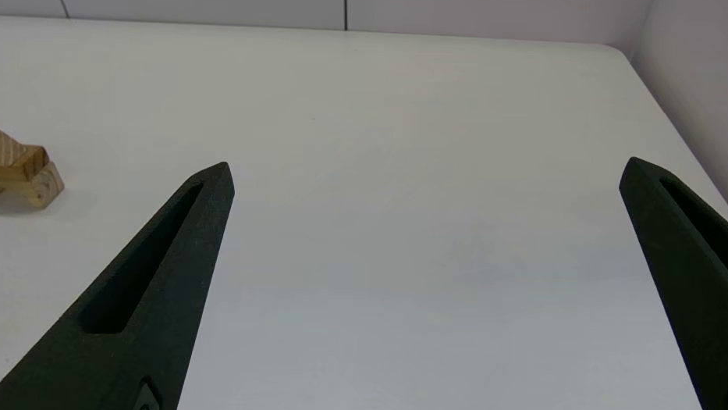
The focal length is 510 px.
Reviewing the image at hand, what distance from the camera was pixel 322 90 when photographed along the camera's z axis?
0.560 meters

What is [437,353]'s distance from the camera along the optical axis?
30.7 centimetres

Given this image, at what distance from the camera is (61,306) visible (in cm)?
33.5

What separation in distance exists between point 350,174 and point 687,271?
361mm

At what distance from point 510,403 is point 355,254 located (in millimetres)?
146

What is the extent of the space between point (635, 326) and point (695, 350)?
0.262 meters

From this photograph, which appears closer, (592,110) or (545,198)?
(545,198)

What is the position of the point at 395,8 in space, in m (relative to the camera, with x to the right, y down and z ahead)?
(0.040, -0.249, 0.633)

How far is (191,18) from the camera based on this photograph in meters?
0.668

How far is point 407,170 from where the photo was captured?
449mm

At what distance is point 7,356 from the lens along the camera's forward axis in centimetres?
30.6

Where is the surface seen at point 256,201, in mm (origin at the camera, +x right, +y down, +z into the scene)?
(-88, -3, 416)

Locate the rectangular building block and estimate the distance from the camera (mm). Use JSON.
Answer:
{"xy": [23, 163], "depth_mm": 377}

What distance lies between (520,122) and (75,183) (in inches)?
16.55

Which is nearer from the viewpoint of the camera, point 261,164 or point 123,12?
point 261,164

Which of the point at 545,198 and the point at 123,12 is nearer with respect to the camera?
the point at 545,198

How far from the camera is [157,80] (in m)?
0.577

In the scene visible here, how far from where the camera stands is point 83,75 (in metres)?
0.586
